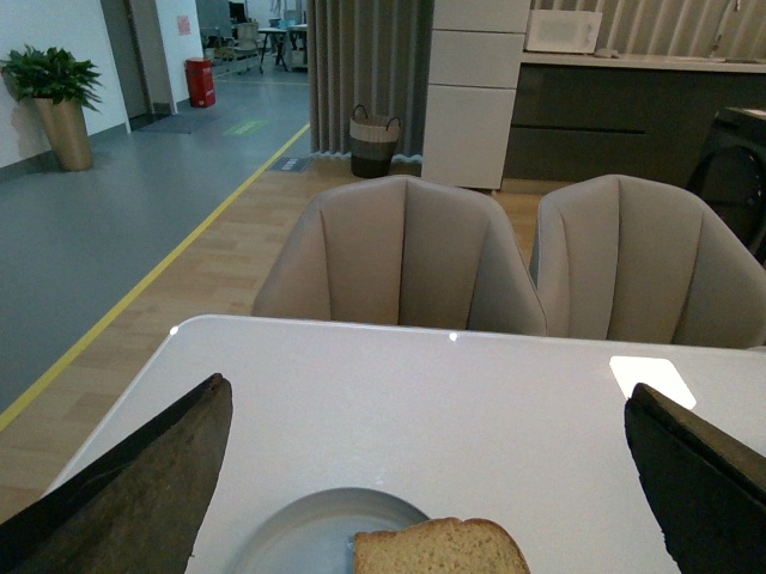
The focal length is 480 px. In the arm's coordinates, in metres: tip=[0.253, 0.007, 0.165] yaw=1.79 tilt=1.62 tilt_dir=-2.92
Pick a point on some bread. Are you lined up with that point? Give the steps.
Bread: at (442, 549)
Spot straight below the gripper: below the picture
Gap right in the picture ≈ 0.050 m
Gap up in the picture ≈ 0.167 m
Picture right, in the arm's axes = (cos(yaw), sin(yaw)) = (cos(1.79), sin(1.79)) = (-0.217, 0.976)
Picture up, in the arm's axes = (-sin(yaw), cos(yaw)) = (-0.976, -0.217)
Move = gap right * picture right + gap up * picture up = 0.050 * (-0.217, 0.976) + 0.167 * (-0.976, -0.217) = (-0.174, 0.013) m
Target = tip + move = (0.253, 0.007) + (-0.174, 0.013) = (0.079, 0.020) m
Distance to move = sqrt((-0.174)^2 + 0.013^2) = 0.174 m
Lined up (within 0.02 m)? 0.174 >= 0.02, so no
